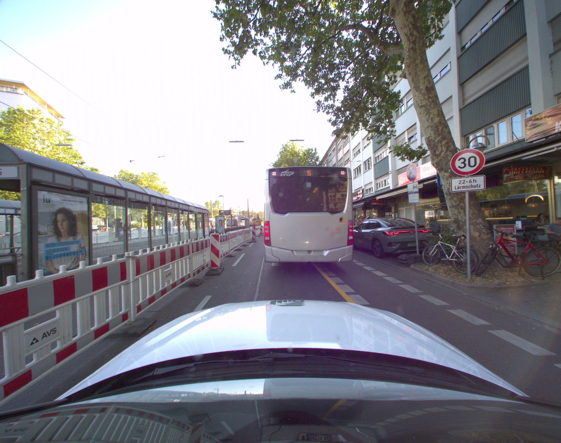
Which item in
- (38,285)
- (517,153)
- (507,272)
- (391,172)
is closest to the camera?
(38,285)

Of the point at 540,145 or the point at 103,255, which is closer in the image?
the point at 103,255

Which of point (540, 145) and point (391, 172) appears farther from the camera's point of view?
point (391, 172)

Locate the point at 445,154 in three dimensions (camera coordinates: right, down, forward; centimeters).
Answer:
(425, -170, 529)

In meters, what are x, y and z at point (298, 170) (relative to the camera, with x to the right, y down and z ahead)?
(0.52, -1.39, 5.80)

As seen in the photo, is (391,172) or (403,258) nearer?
(403,258)

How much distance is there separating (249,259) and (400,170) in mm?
15963

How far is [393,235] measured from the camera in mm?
7691

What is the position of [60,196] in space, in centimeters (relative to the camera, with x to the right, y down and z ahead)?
(-478, -55, 468)

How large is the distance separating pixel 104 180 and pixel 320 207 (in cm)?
627

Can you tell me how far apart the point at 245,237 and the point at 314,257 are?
9486 millimetres

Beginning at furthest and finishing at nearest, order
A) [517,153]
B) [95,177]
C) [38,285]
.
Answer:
[517,153] > [95,177] > [38,285]

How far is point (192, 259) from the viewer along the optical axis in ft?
17.5

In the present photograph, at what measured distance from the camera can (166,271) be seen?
13.5ft

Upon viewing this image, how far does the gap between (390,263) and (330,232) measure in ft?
10.1

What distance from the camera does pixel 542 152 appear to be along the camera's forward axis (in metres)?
6.28

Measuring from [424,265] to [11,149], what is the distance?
1009 cm

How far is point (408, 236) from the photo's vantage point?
756cm

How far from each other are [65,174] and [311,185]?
18.8 ft

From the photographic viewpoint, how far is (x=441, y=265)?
5.81 m

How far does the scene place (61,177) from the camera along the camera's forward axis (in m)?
4.71

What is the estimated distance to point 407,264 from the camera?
676 centimetres

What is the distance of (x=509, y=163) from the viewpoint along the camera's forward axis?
8196 mm
